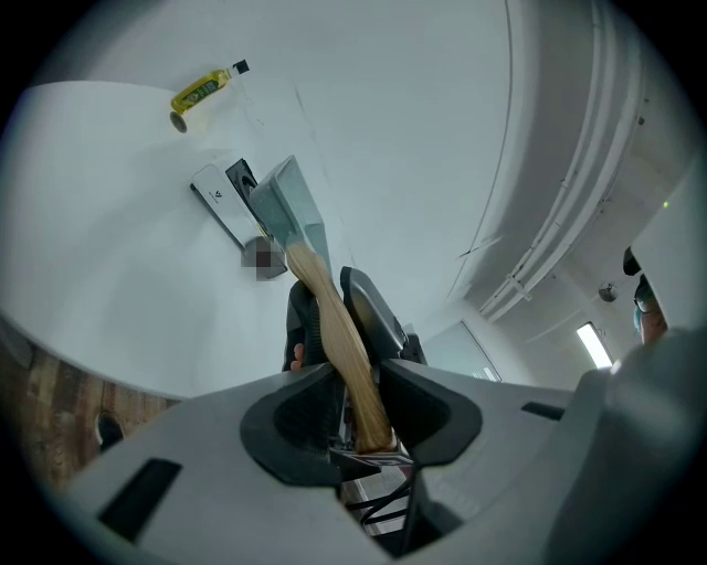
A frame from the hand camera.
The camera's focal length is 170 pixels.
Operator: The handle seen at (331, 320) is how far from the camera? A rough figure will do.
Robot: 10 centimetres
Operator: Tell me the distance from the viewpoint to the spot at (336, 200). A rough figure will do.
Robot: 65 centimetres
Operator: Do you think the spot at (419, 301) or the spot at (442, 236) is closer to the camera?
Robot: the spot at (442, 236)
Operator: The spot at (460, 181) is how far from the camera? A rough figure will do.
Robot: 79 centimetres
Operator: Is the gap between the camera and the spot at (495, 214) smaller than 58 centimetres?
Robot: no
